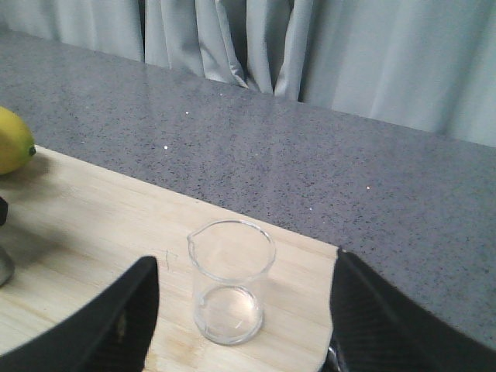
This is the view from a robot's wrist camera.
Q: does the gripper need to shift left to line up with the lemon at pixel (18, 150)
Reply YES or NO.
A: YES.
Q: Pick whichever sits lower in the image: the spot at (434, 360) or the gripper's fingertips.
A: The spot at (434, 360).
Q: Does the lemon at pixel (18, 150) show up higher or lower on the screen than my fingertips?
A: Higher.
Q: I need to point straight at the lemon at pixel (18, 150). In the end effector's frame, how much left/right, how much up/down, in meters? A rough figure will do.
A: 0.20 left, then 0.02 down
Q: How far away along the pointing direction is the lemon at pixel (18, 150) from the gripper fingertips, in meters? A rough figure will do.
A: 0.22
